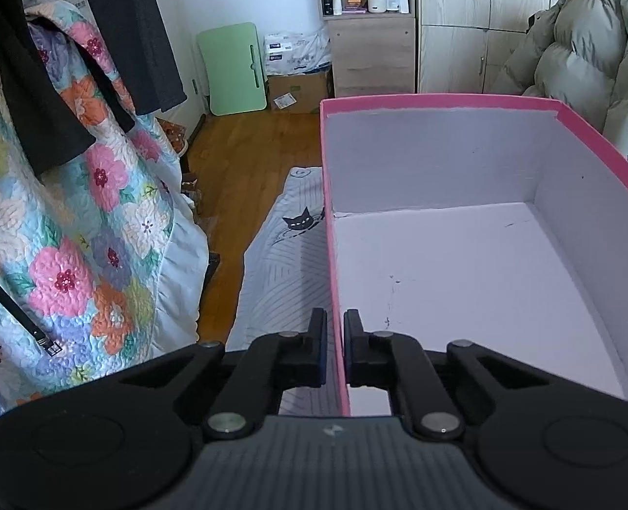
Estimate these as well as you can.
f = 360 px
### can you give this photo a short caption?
a black gripper reaches over the edge of a pink-rimmed box in a cluttered room.

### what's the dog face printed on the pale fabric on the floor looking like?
it's a black cat face, not a dog

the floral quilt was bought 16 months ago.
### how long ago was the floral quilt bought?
16 months ago

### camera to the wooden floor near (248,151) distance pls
Around 182.1 cm.

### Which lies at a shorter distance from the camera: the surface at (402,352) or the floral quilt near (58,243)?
It looks like the surface at (402,352) is nearer.

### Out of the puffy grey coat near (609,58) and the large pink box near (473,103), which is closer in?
The large pink box is in front.

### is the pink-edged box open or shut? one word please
open

